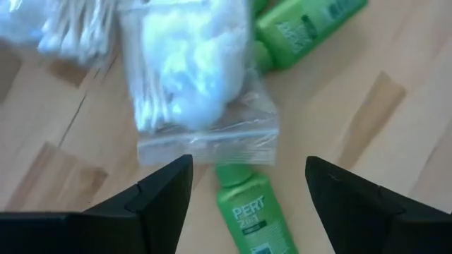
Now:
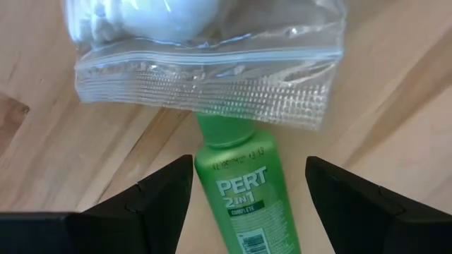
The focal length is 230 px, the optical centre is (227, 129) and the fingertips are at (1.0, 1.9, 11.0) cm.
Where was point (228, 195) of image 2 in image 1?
[240, 219]
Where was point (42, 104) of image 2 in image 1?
[116, 170]
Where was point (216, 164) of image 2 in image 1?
[230, 197]
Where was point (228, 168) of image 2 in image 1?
[238, 199]
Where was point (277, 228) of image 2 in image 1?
[279, 242]
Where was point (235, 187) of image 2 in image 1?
[244, 211]
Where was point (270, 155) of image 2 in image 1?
[265, 187]
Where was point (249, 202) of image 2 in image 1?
[256, 222]
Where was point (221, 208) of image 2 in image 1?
[237, 230]
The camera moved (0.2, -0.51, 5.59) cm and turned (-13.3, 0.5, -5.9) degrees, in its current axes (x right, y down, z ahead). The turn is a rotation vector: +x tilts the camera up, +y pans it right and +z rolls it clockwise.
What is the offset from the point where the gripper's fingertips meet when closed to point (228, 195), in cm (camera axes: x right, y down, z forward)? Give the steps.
In image 1: (240, 219)
Lens distortion: small
Corrected for the turn = (240, 219) rotated by (13.3, -0.5, 5.9) degrees = (231, 162)
Parallax in y = 162 − 195 = -33 px
Pixels from centre = 162 − 129 = 33 px
Depth = (focal length × move down − pixels from centre × move ahead) / parallax = (230 × (-0.51) − 33 × 5.59) / (-33) = (-117.3 − 184.47) / (-33) = -301.77 / (-33) = 9.1 cm
Right of the camera = (x − centre x) × depth / focal length = (228 − 227) × 9.1 / 230 = 0.0 cm
Down from the camera = (y − centre y) × depth / focal length = (195 − 129) × 9.1 / 230 = 2.6 cm
Offset = (right, down, depth) − fingertips = (0.0, 2.6, 9.1) − (1.0, 1.9, 11.0) = (-1.0, 0.7, -1.9) cm
Between the fingers? yes
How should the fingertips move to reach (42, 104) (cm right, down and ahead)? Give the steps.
In image 1: (116, 170)
Lens distortion: small
Corrected for the turn = (116, 170) rotated by (13.3, -0.5, 5.9) degrees = (114, 105)
Parallax in x = 114 − 42 = 72 px
Pixels from centre = 114 − 227 = -113 px
Depth = (focal length × move right − pixels from centre × move ahead) / parallax = (230 × 0.2 − (-113) × 5.59) / 72 = (46 − (-631.67)) / 72 = 677.67 / 72 = 9.4 cm
Right of the camera = (x − centre x) × depth / focal length = (42 − 227) × 9.4 / 230 = -7.6 cm
Down from the camera = (y − centre y) × depth / focal length = (104 − 129) × 9.4 / 230 = -1.0 cm
Offset = (right, down, depth) − fingertips = (-7.6, -1.0, 9.4) − (1.0, 1.9, 11.0) = (-8.6, -2.9, -1.6) cm
Between the fingers? no
